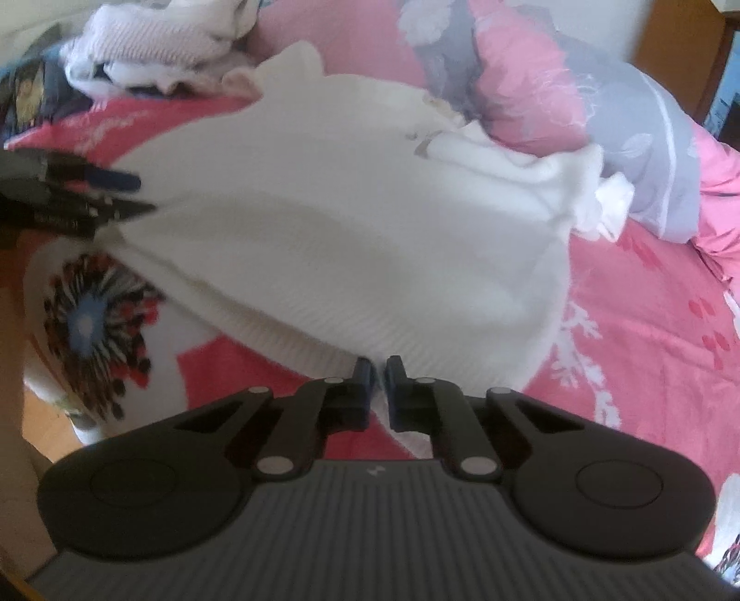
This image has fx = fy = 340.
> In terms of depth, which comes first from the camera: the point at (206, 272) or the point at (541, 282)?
The point at (206, 272) is in front.
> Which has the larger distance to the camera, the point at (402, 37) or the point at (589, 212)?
The point at (402, 37), by depth.
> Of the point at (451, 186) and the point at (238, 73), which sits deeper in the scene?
Looks like the point at (238, 73).
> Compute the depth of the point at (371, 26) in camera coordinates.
The point at (371, 26) sits about 48.1cm away.
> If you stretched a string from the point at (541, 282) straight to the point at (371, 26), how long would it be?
The distance is about 52.6cm.
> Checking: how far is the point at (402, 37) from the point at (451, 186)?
Estimated: 35.7cm.
